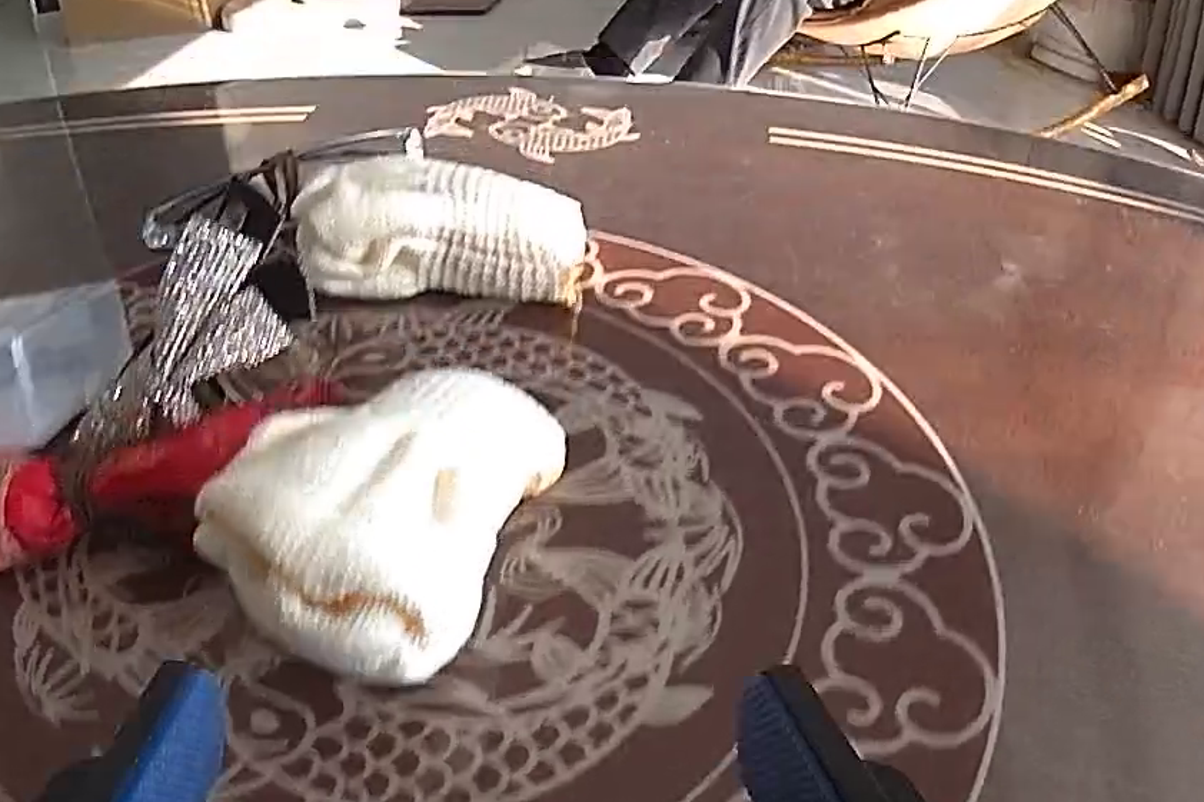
The width of the cream knitted glove near (351,525) is 6.3 cm.
The image puts the cream knitted glove near (351,525) at a depth of 18.1 cm.
